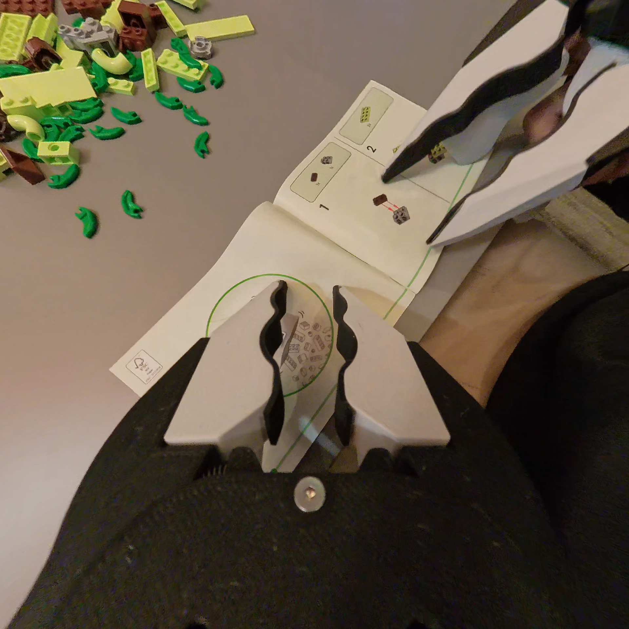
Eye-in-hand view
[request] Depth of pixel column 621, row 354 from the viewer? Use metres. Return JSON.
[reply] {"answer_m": 0.13}
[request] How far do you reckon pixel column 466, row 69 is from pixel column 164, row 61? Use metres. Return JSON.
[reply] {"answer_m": 0.19}
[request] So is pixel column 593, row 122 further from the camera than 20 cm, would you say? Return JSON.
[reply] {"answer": false}
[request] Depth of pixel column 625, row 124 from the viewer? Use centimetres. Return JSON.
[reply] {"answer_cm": 10}
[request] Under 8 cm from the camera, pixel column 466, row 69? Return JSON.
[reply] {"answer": false}
